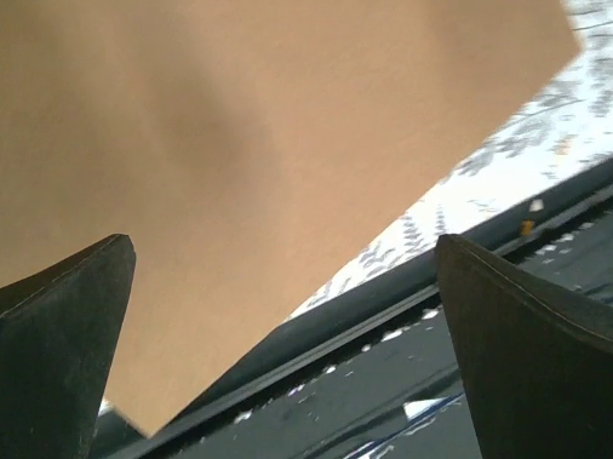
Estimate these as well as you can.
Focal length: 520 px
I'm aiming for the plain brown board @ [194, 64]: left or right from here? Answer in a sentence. I'm going with left.
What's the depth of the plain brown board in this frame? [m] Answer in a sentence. It's about 0.220m away.
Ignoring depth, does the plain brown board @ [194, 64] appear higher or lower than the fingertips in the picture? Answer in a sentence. In the picture, the plain brown board @ [194, 64] appears higher than the fingertips.
